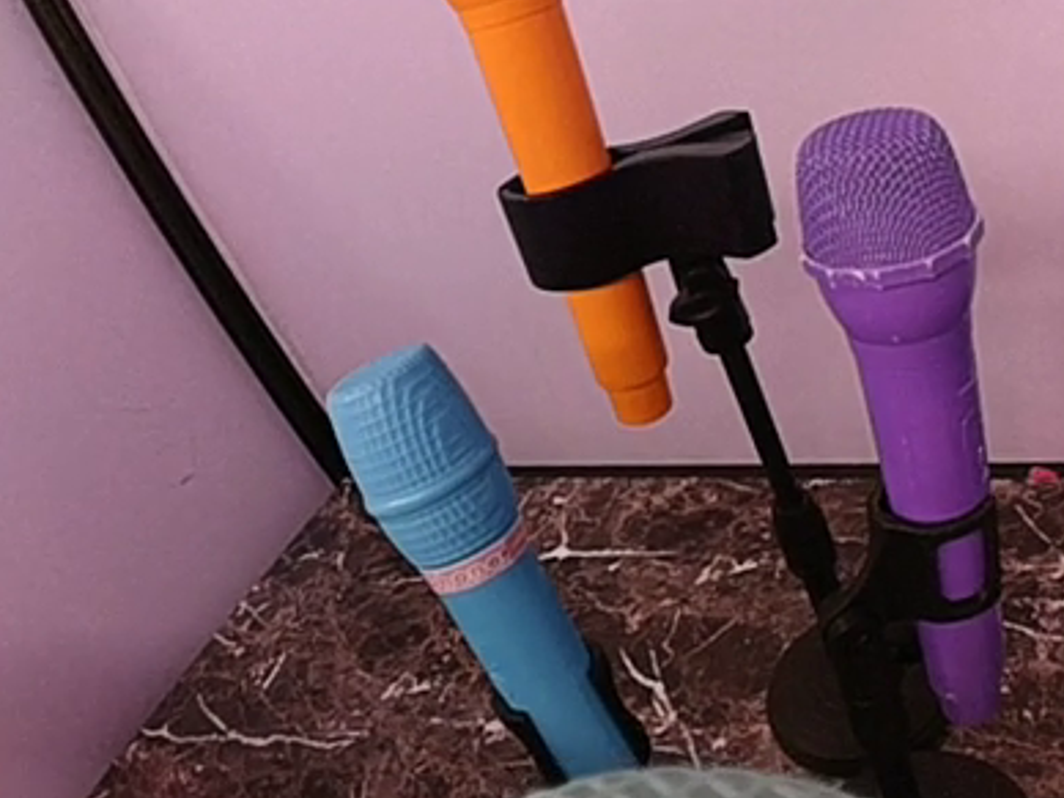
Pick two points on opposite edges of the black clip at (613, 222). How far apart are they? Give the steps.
Real span ~ 9.2 cm
Endpoints: (522, 252), (762, 175)
Apparent span = sqrt((762 - 522)**2 + (252 - 175)**2) = 252 px
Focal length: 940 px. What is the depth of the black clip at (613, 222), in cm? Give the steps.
Depth = focal length * real span / apparent span = 940 * 9.2 / 252 = 34.3 cm
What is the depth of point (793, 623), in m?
0.567
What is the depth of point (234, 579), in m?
0.911
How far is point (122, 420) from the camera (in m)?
0.812
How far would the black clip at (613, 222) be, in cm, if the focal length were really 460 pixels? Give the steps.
Depth = focal length * real span / apparent span = 460 * 9.2 / 252 = 16.8 cm
